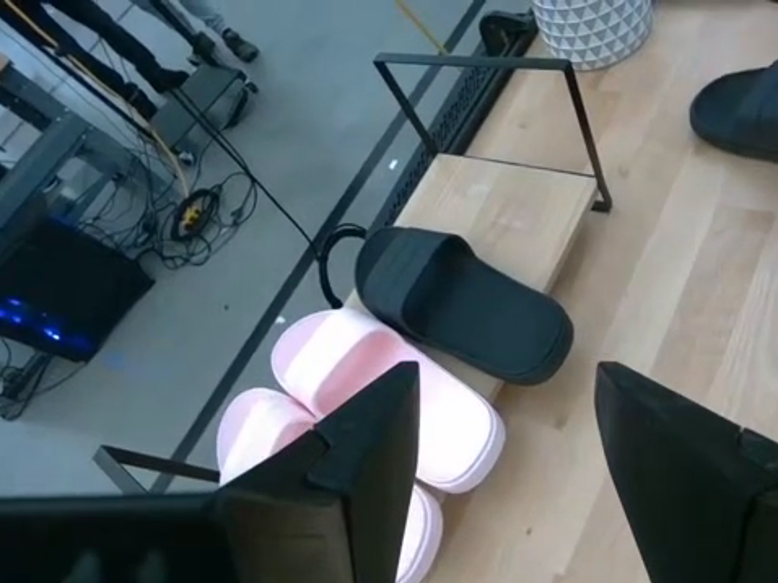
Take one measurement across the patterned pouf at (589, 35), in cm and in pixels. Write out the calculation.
Actual size ≈ 12.4 cm
Opposite edges: (541, 35), (648, 35)
Apparent size = 648 − 541 = 107 px
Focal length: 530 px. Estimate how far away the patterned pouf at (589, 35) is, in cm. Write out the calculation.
Distance from the camera = focal length × actual size / apparent size = 530 × 12.4 / 107 = 61.4 cm
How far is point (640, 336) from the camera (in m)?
0.459
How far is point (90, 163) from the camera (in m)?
2.358
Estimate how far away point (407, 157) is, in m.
2.076
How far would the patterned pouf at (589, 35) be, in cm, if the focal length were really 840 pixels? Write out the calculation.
Distance from the camera = focal length × actual size / apparent size = 840 × 12.4 / 107 = 97.3 cm
